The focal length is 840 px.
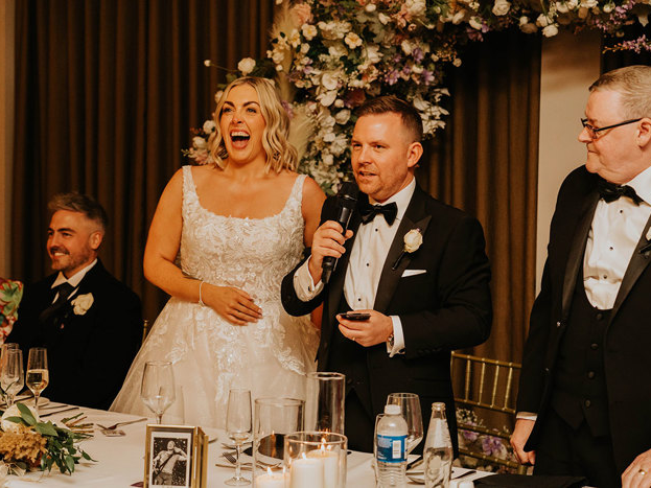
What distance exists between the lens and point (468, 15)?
3282mm

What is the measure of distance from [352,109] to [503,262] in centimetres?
96

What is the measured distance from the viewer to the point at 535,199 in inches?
144

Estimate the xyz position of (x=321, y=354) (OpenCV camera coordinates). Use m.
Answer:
(-0.01, 0.37, 2.78)

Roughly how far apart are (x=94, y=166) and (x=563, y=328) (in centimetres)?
370

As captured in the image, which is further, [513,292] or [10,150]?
[10,150]

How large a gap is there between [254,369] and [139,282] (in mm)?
2100

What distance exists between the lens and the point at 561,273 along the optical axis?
2455 millimetres

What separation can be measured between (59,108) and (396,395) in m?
4.19

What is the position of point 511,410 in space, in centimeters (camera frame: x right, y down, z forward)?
(72, 64, 326)

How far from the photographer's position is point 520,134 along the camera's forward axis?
12.2ft

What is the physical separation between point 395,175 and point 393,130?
0.47 feet

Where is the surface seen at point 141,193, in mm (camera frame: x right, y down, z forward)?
(-1111, -303, 5076)

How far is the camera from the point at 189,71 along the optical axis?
4.86 m

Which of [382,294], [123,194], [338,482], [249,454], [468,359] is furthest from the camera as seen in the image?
[123,194]

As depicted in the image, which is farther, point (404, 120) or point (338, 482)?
point (404, 120)

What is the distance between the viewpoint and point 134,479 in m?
2.05

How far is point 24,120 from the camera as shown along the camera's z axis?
18.2ft

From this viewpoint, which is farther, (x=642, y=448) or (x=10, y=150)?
(x=10, y=150)

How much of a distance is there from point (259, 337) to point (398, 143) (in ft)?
3.22

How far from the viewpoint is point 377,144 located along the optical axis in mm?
2710

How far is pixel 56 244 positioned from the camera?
146 inches

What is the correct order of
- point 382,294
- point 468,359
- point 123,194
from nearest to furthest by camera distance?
point 382,294 → point 468,359 → point 123,194
